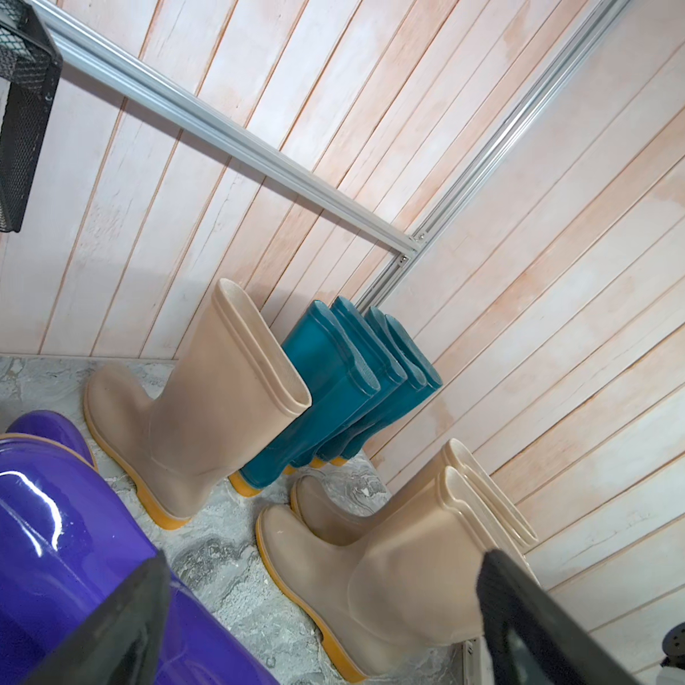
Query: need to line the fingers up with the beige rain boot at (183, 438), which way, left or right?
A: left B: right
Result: A
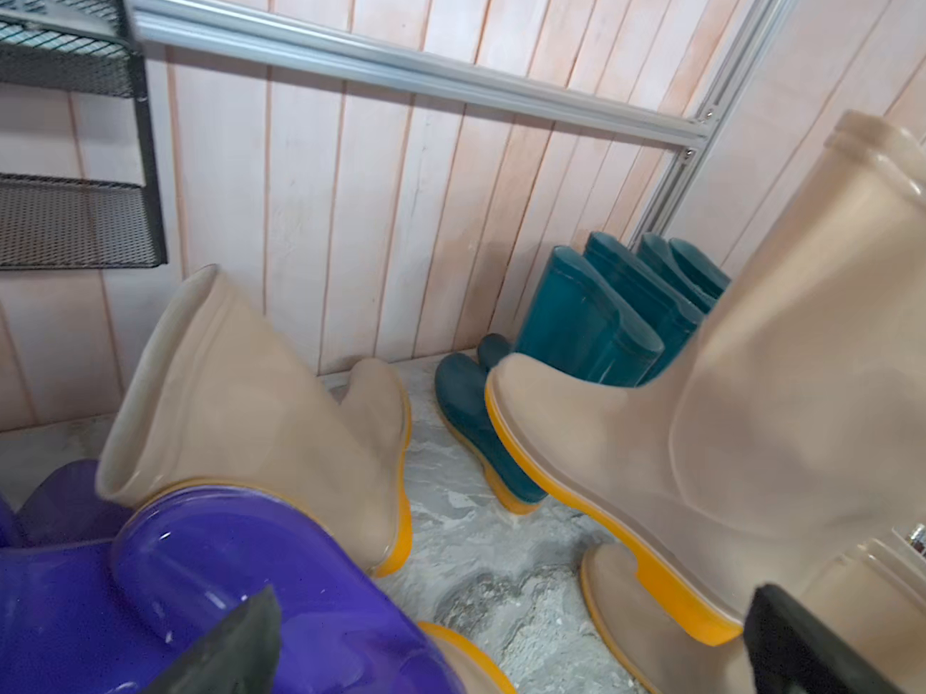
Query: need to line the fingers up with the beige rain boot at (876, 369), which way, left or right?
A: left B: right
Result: B
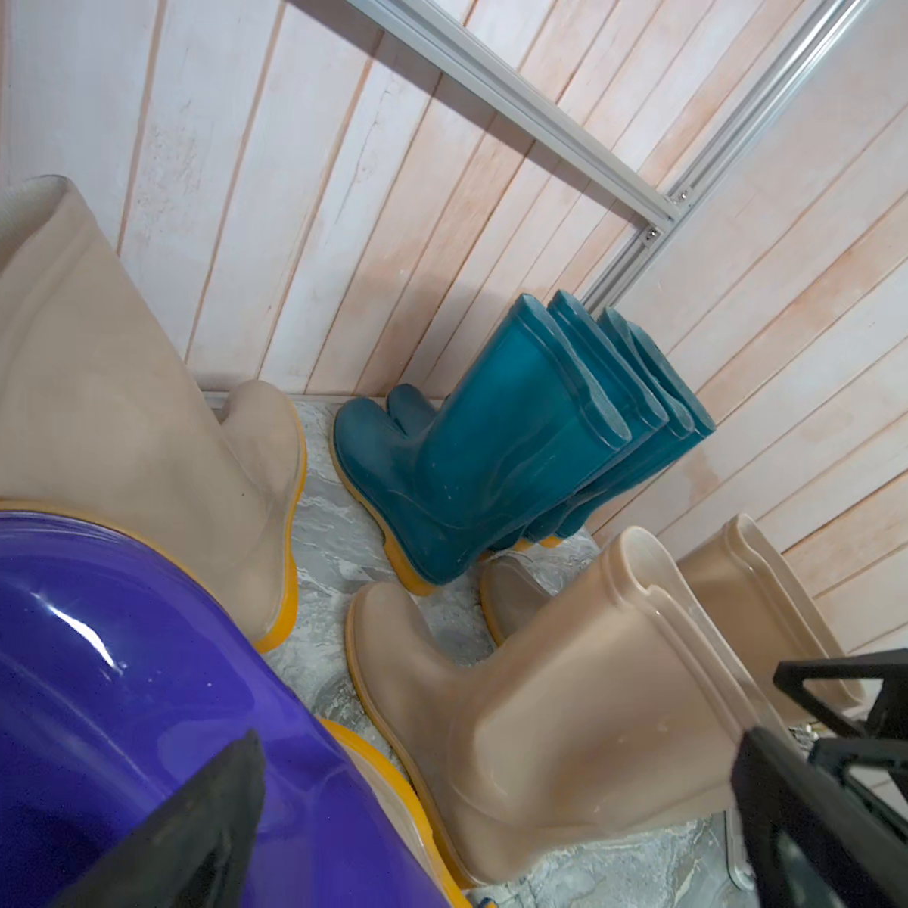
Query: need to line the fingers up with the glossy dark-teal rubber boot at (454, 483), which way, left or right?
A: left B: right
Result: A
